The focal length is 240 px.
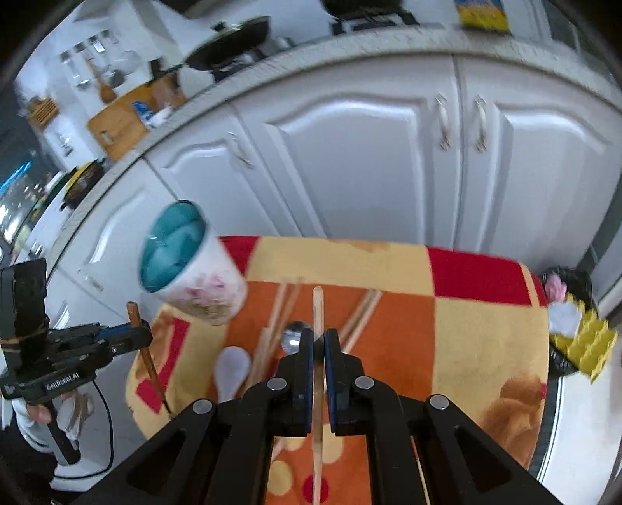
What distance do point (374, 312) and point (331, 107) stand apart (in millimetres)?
368

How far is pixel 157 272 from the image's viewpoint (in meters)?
0.280

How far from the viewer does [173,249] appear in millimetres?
303

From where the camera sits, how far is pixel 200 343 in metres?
0.310

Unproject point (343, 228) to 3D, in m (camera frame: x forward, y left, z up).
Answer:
(0.650, -0.081, 0.129)

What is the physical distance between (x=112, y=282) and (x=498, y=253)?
1140mm

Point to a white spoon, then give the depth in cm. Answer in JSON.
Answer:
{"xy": [233, 368], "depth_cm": 25.8}

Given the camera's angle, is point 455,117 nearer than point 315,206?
Yes

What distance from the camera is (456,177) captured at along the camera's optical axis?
1.276 feet

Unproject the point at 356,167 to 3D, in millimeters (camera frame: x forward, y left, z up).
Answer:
(465, -91, 229)

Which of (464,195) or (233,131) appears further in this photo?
(233,131)

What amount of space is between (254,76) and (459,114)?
36.6 cm

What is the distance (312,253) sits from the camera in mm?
333

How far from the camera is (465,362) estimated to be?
0.615 feet

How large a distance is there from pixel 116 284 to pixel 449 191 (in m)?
0.959

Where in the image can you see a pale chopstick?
(318, 310)

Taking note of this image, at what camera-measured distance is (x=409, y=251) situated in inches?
11.03

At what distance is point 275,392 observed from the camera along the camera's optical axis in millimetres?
74

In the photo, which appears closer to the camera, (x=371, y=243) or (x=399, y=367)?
(x=399, y=367)
